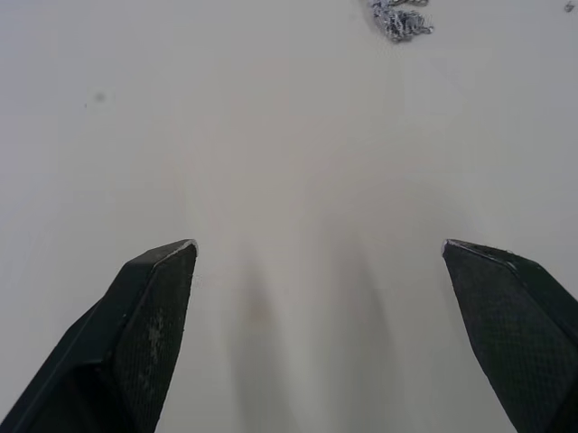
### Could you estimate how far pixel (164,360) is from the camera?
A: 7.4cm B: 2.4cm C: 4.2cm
A

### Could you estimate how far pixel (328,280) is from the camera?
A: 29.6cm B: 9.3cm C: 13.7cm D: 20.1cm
C

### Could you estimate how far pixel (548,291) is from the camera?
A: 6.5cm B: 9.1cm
A

